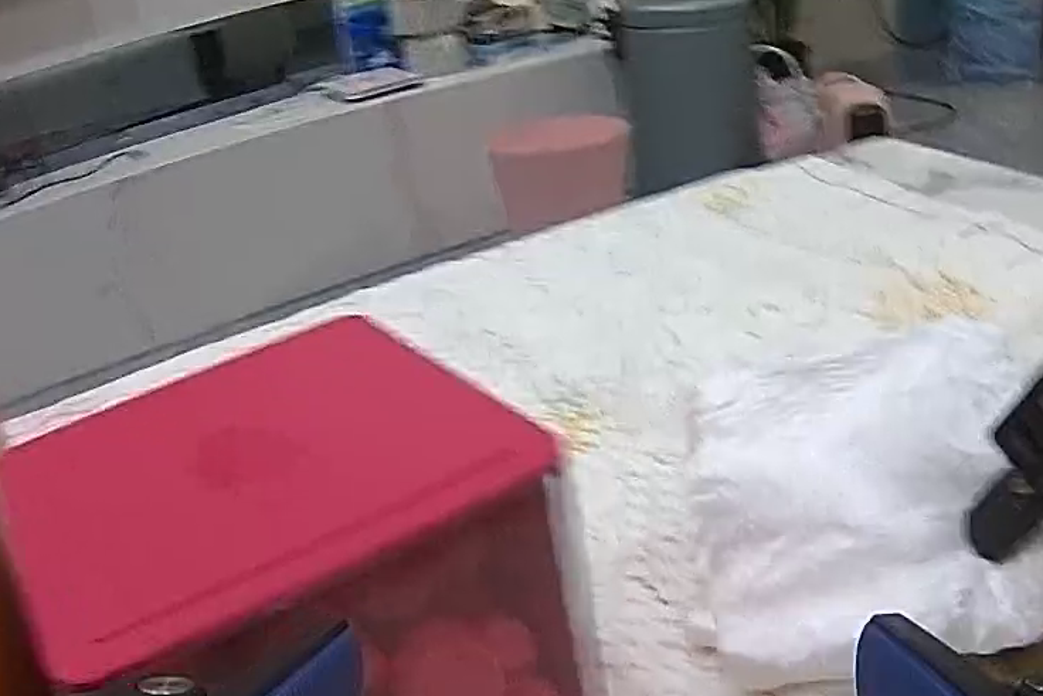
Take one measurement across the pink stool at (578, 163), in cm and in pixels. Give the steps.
Real size ≈ 20.1 cm
Opposite edges: (496, 184), (626, 152)
Apparent size = √((626 - 496)² + (184 - 152)²) = 134 px
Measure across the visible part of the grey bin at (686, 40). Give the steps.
Real size ≈ 22.7 cm
Opposite edges: (625, 93), (754, 82)
Apparent size = √((754 - 625)² + (93 - 82)²) = 129 px
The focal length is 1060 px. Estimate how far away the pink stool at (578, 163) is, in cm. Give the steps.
Depth = focal length · real size / apparent size = 1060 · 20.1 / 134 = 159.0 cm
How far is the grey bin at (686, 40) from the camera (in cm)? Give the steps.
Depth = focal length · real size / apparent size = 1060 · 22.7 / 129 = 186.5 cm
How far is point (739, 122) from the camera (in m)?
1.822
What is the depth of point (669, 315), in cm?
54.9
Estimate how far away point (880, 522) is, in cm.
27.8
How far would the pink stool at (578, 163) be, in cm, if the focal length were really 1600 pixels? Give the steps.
Depth = focal length · real size / apparent size = 1600 · 20.1 / 134 = 240.0 cm
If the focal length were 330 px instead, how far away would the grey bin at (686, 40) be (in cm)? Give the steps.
Depth = focal length · real size / apparent size = 330 · 22.7 / 129 = 58.1 cm
